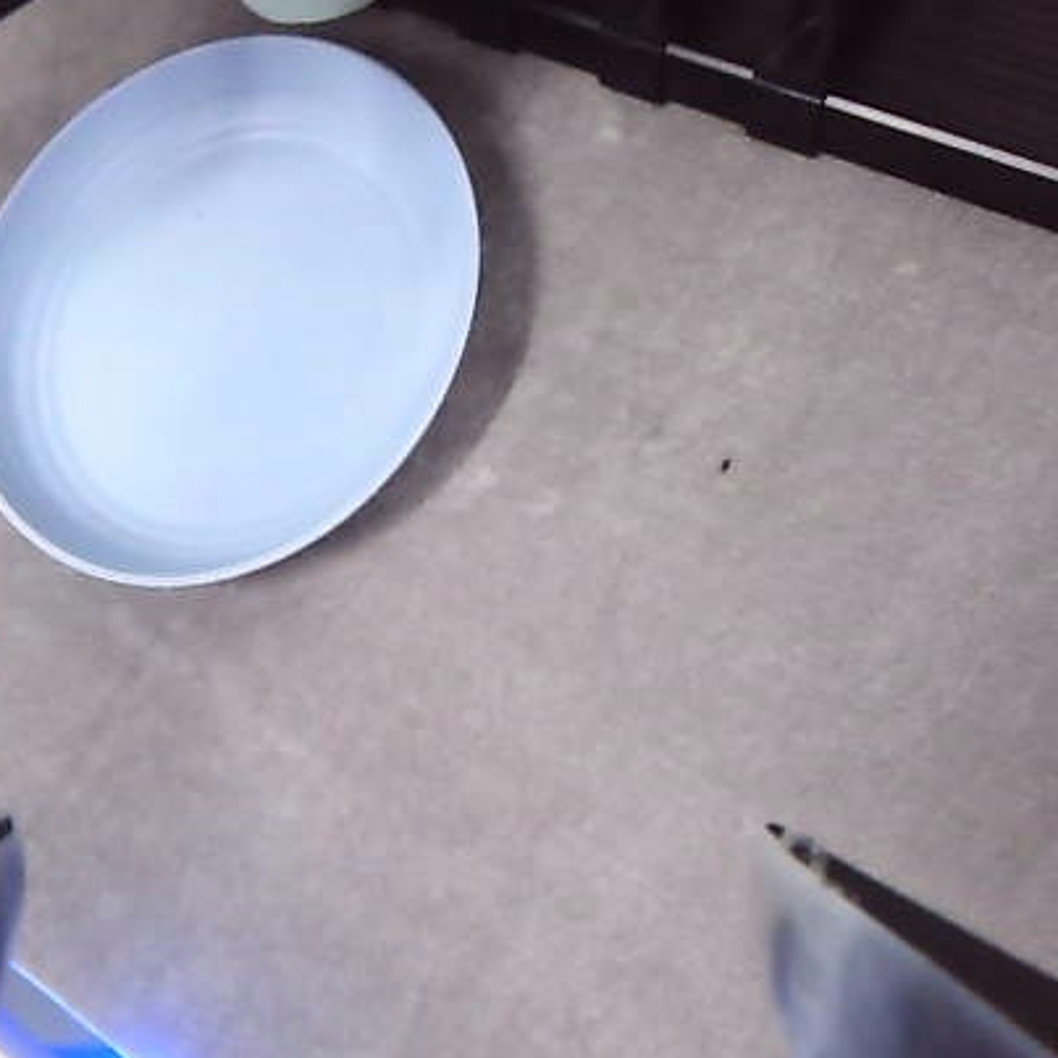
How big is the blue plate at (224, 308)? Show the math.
Real size: about 19.8 cm
Opposite edges: (39, 550), (395, 75)
Size in pixels = sqrt((395 - 39)^2 + (550 - 75)^2) = 594 px
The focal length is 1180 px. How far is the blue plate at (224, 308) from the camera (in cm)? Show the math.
Distance from the camera = focal length * real size / size in pixels = 1180 * 19.8 / 594 = 39.3 cm
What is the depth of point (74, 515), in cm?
41.9
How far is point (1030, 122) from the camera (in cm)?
34.0
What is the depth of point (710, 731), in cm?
34.3
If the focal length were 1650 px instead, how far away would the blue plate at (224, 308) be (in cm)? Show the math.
Distance from the camera = focal length * real size / size in pixels = 1650 * 19.8 / 594 = 55.0 cm
